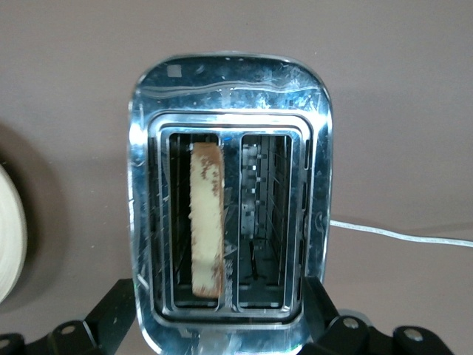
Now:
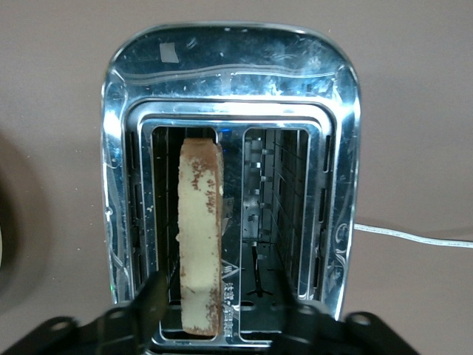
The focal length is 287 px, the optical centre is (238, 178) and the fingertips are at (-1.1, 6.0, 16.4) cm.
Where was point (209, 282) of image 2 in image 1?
[214, 249]
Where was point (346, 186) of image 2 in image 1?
[323, 180]
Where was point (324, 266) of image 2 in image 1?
[307, 246]
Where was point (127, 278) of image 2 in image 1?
[146, 256]
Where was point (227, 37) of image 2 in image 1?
[227, 64]
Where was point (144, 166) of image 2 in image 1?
[162, 164]
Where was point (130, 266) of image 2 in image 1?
[148, 246]
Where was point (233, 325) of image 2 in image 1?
[233, 297]
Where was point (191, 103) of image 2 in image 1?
[199, 115]
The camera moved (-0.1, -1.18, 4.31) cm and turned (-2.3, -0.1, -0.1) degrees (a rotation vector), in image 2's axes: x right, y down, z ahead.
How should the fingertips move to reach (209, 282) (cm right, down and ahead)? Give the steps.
In image 1: (214, 249)
Lens distortion: small
With the camera's turn undone = (214, 249) rotated by (2.3, 0.1, 0.1) degrees = (215, 237)
Parallax in y = 237 − 282 = -45 px
Pixels from centre = 237 − 178 = 59 px
Depth = (focal length × move down − pixels from centre × move ahead) ÷ parallax = (287 × (-1.18) − 59 × 4.31) ÷ (-45) = (-338.66 − 254.29) ÷ (-45) = -592.95 ÷ (-45) = 13.2 cm
Right of the camera = (x − centre x) × depth ÷ focal length = (209 − 238) × 13.2 ÷ 287 = -1.3 cm
Down from the camera = (y − centre y) × depth ÷ focal length = (282 − 178) × 13.2 ÷ 287 = 4.8 cm
From the fingertips = (right, down, depth) − fingertips = (-1.3, 4.8, 13.2) − (-1.1, 6.0, 16.4) = (-0.2, -1.2, -3.2) cm
Would the fingertips close on that exact spot? maybe
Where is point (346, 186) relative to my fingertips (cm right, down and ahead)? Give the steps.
In image 1: (323, 180)
Lens distortion: small
With the camera's turn undone = (323, 180) rotated by (2.3, 0.1, 0.1) degrees = (324, 169)
Parallax in x = 324 − 346 = -22 px
Pixels from centre = 324 − 238 = 86 px
Depth = (focal length × move right − pixels from centre × move ahead) ÷ parallax = (287 × (-0.1) − 86 × 4.31) ÷ (-22) = (-28.7 − 370.66) ÷ (-22) = -399.36 ÷ (-22) = 18.2 cm
Right of the camera = (x − centre x) × depth ÷ focal length = (346 − 238) × 18.2 ÷ 287 = 6.8 cm
Down from the camera = (y − centre y) × depth ÷ focal length = (186 − 178) × 18.2 ÷ 287 = 0.5 cm
From the fingertips = (right, down, depth) − fingertips = (6.8, 0.5, 18.2) − (-1.1, 6.0, 16.4) = (7.9, -5.5, 1.8) cm
Would the fingertips close on that exact spot? no
